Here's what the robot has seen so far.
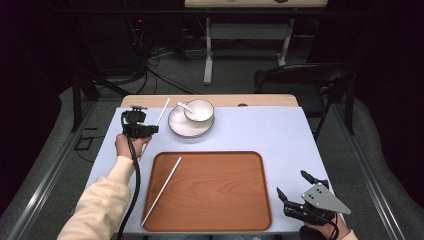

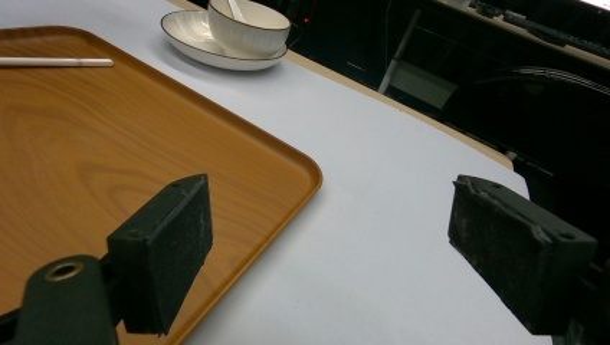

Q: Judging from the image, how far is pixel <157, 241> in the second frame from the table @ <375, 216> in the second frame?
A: Approximately 0.244 m.
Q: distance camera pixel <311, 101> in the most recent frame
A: Approximately 0.435 m.
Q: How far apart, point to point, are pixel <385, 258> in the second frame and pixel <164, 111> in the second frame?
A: Approximately 0.256 m.
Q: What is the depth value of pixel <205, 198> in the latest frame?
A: Approximately 0.091 m.
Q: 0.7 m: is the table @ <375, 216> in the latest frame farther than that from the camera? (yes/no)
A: No.
